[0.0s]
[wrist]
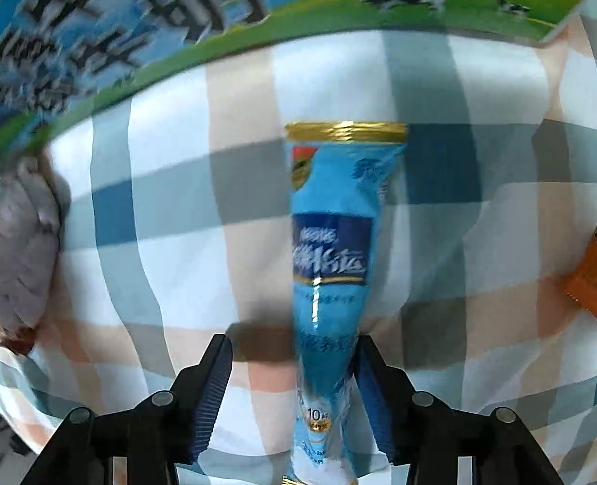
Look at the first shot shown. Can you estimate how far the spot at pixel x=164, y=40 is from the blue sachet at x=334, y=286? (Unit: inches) 5.2 inches
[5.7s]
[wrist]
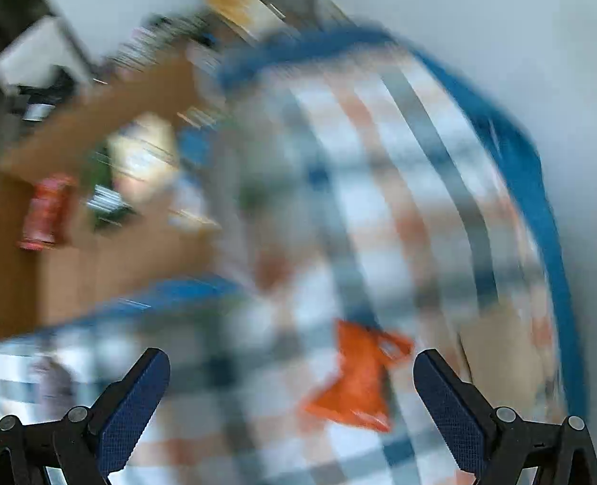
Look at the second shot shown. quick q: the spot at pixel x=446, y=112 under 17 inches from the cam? yes
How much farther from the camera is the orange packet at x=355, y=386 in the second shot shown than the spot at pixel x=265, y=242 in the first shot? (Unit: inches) 4.1 inches
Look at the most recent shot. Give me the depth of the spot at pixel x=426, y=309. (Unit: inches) 9.9 inches
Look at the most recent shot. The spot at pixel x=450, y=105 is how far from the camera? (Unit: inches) 11.3 inches
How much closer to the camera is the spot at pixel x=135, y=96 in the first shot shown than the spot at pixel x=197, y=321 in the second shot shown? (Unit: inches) 5.4 inches
